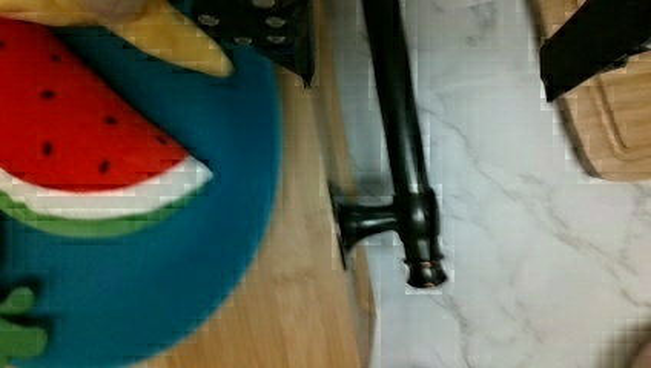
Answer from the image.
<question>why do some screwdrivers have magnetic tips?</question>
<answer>the magnetic tip holds a steel screw in place so it's less likely to fall off while you line it up.</answer>
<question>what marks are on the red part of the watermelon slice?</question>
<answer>small black spots</answer>
<question>Distance of the spot at 367,223 from the lens?</question>
<answer>Roughly 10 inches from the viewpoint.</answer>
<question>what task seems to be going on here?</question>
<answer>it looks like toy food is being picked up from or placed on a blue plate, though it's hard to be sure from this one photo.</answer>
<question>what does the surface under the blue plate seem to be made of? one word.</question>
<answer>wood</answer>
<question>Camera distance of the point at 49,284?</question>
<answer>About 10 inches.</answer>
<question>Find which of the point at 143,232 and the point at 333,114 lies farther from the camera.</question>
<answer>The point at 333,114.</answer>
